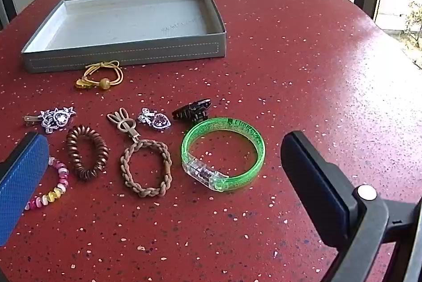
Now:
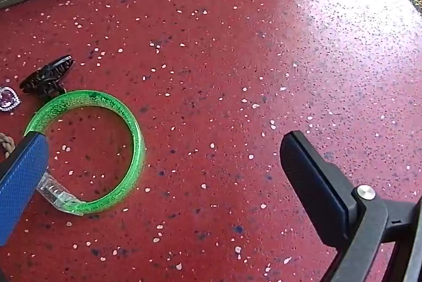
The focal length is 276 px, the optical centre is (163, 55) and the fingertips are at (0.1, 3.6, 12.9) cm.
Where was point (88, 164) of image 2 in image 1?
[224, 163]
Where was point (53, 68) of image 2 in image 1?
[200, 104]
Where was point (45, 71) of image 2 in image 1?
[194, 106]
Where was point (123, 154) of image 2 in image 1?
[248, 157]
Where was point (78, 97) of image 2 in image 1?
[218, 123]
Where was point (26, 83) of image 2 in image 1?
[177, 112]
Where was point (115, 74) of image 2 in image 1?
[238, 114]
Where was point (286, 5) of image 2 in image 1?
[339, 81]
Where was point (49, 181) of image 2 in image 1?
[200, 170]
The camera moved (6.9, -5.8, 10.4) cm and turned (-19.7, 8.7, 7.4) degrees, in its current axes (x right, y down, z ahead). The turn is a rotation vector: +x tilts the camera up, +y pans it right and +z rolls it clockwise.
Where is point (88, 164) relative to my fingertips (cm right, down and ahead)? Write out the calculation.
Match in image 1: (224, 163)
Lens distortion: noticeable, but triangulation still works here
With the camera's turn undone = (224, 163) rotated by (19.7, -8.7, -7.4) degrees = (185, 57)
Shift in y = 57 - 164 = -107 px
Pixels from centre = 57 - 55 = 2 px
Depth = (focal length × move down - pixels from centre × move ahead) / shift = (276 × (-5.8) - 2 × 10.4) / (-107) = (-1600.8 - 20.8) / (-107) = -1621.6 / (-107) = 15.2 cm
Right of the camera ≈ -4.5 cm
Down from the camera ≈ 6.5 cm
From the fingertips = (right, down, depth) - fingertips = (-4.5, 6.5, 15.2) - (0.1, 3.6, 12.9) = (-4.6, 2.9, 2.3) cm
Between the fingers? no
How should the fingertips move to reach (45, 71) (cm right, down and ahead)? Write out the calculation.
Match in image 1: (194, 106)
Lens distortion: too large to triangulate
Depth by eye ≈ 17.1 cm
Right of the camera ≈ -7.8 cm
Down from the camera ≈ 1.0 cm
From the fingertips = (right, down, depth) - fingertips = (-7.8, 1.0, 17.1) - (0.1, 3.6, 12.9) = (-7.9, -2.6, 4.2) cm
Between the fingers? no
